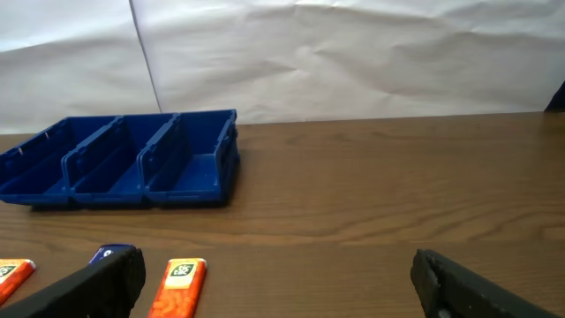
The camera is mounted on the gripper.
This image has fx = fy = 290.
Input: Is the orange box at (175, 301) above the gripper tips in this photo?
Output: No.
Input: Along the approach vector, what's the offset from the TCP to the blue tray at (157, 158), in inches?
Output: Looks like 10.4 in.
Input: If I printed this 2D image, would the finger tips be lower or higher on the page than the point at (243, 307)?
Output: The finger tips are higher in the 2D image.
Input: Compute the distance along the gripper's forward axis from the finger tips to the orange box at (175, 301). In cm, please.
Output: 8.8 cm or so.
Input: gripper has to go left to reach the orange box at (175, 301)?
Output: Yes
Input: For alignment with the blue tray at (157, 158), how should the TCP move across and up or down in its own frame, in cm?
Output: It's 16.9 cm left and 10.4 cm down in the gripper's frame.
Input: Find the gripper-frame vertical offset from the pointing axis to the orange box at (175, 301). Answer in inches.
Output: Shift 6.0 in down.
